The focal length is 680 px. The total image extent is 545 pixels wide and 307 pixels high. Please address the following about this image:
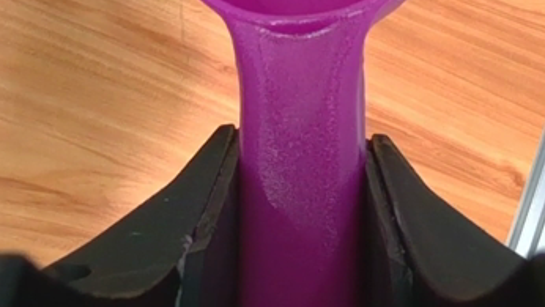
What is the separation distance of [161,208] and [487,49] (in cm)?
34.0

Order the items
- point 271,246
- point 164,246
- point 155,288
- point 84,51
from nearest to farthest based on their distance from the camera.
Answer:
point 155,288 < point 164,246 < point 271,246 < point 84,51

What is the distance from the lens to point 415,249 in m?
0.08

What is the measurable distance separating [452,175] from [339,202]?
30.6 centimetres

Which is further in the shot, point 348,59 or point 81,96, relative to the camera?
point 81,96

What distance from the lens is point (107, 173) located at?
0.36 metres

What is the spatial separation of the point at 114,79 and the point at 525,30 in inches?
9.62

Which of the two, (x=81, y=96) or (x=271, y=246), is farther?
(x=81, y=96)

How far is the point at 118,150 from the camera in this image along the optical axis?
358 millimetres

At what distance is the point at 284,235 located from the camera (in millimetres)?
116

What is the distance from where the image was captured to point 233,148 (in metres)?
0.13

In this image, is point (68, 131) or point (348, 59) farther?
point (68, 131)

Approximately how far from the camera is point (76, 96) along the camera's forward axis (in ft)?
1.14

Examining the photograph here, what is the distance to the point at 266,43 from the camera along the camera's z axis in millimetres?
115

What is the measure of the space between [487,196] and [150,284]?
0.38 meters

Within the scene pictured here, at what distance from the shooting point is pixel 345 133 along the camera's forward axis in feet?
0.38

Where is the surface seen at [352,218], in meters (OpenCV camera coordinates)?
(0.014, 0.011, 0.117)

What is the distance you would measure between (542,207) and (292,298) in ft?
1.16

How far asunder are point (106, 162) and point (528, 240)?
0.857 feet

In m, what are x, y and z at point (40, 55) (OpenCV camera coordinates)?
(-0.115, -0.049, 0.341)

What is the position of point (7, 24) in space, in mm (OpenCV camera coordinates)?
(-130, -64, 335)

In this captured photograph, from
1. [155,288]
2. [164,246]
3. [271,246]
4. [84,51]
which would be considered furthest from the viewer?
[84,51]

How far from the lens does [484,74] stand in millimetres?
400
